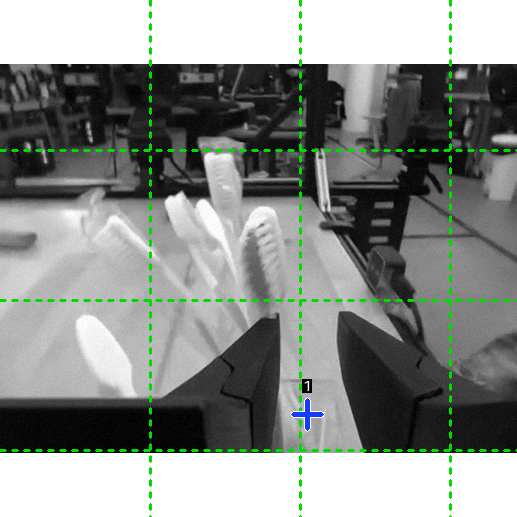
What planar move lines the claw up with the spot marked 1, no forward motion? Right 1.5 cm, down 14.4 cm
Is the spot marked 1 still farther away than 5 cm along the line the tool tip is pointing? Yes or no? Yes
